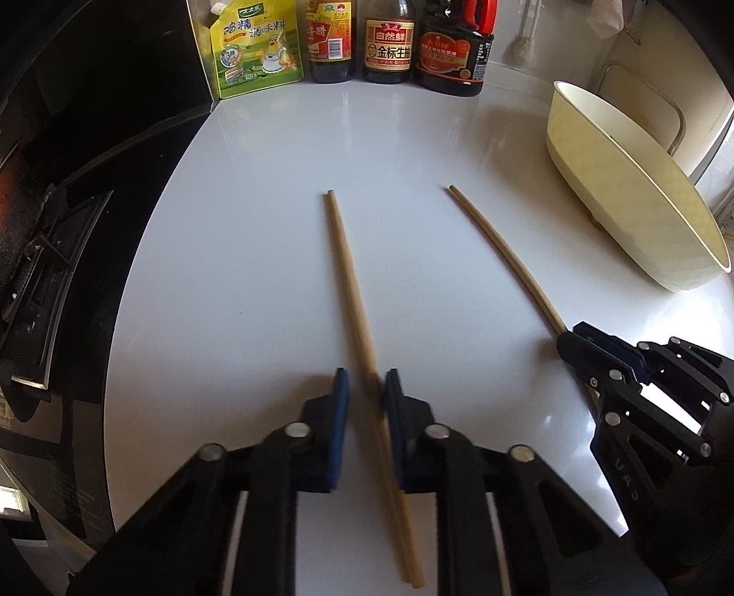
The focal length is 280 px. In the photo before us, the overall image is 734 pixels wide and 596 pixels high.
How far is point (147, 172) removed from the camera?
21.6 centimetres

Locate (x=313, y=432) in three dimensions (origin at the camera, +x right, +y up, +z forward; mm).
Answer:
(-16, -39, 79)

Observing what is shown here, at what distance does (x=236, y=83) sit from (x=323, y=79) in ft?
0.420

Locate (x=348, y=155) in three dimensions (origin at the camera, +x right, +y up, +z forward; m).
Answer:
(-0.014, 0.124, 0.207)

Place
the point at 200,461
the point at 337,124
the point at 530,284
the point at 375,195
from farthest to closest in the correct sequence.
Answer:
the point at 337,124, the point at 375,195, the point at 530,284, the point at 200,461

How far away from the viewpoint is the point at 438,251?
0.165m

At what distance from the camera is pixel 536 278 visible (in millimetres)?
159

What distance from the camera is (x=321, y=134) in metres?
0.223

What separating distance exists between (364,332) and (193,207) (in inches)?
6.71

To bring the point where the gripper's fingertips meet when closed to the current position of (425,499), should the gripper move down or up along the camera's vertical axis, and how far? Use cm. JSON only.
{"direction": "down", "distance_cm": 5.4}

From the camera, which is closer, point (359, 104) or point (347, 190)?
point (347, 190)

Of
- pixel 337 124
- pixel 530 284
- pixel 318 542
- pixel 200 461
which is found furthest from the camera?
pixel 337 124

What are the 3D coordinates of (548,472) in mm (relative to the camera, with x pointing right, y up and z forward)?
(50, -46, 55)

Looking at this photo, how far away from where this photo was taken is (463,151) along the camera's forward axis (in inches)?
8.50

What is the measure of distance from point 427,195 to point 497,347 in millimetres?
115

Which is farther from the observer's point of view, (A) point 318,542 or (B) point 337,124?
(B) point 337,124

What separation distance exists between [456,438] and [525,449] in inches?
0.88

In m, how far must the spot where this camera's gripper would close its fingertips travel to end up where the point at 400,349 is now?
0.023

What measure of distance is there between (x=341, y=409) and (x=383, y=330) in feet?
0.185

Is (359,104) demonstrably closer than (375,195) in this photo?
No

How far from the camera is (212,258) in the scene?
6.35 inches

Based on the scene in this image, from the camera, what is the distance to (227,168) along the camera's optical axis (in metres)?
0.204

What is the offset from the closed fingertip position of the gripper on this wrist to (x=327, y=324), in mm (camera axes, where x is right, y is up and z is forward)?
(-20, 26, 13)

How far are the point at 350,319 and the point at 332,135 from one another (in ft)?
0.599

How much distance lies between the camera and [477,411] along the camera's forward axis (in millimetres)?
124

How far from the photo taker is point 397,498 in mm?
106

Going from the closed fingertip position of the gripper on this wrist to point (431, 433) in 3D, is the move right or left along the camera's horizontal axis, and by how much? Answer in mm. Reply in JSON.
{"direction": "right", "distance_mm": 20}
